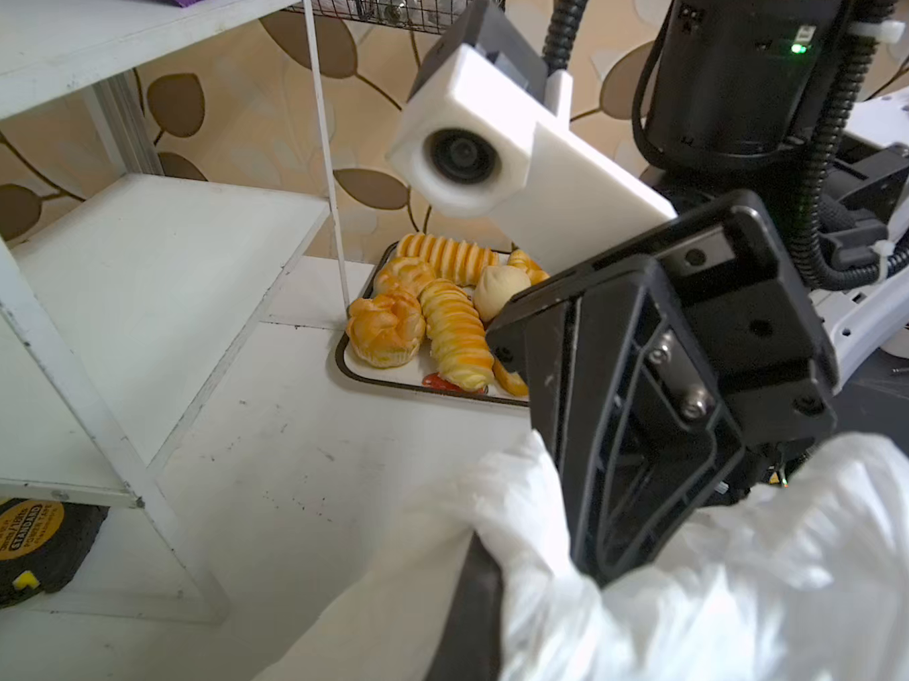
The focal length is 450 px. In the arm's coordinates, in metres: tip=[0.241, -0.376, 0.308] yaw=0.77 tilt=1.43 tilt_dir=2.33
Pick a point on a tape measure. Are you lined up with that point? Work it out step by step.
Tape measure: at (24, 544)
Where the gripper would land if lowered vertically: (505, 544)
Gap right in the image ≈ -0.311 m
Gap up in the image ≈ 0.113 m
Image right, in the arm's axes = (cos(yaw), sin(yaw)) = (cos(0.77), sin(0.77)) = (0.718, 0.696)
Image up, in the arm's axes = (-sin(yaw), cos(yaw)) = (-0.696, 0.718)
Move = gap right * image right + gap up * image up = -0.311 * (0.718, 0.696) + 0.113 * (-0.696, 0.718) = (-0.302, -0.135) m
Target = tip + move = (0.241, -0.376) + (-0.302, -0.135) = (-0.061, -0.511) m
Length of the move = sqrt((-0.302)^2 + (-0.135)^2) = 0.331 m
Lined up (within 0.02 m)? 0.331 >= 0.02, so no
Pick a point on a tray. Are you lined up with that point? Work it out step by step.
Tray: at (404, 377)
Where the gripper would land if lowered vertically: (505, 544)
Gap right in the image ≈ -0.087 m
Gap up in the image ≈ 0.303 m
Image right, in the arm's axes = (cos(yaw), sin(yaw)) = (cos(0.77), sin(0.77)) = (0.718, 0.696)
Image up, in the arm's axes = (-sin(yaw), cos(yaw)) = (-0.696, 0.718)
Move = gap right * image right + gap up * image up = -0.087 * (0.718, 0.696) + 0.303 * (-0.696, 0.718) = (-0.273, 0.157) m
Target = tip + move = (0.241, -0.376) + (-0.273, 0.157) = (-0.032, -0.219) m
Length of the move = sqrt((-0.273)^2 + 0.157^2) = 0.315 m
Lined up (within 0.02 m)? 0.315 >= 0.02, so no
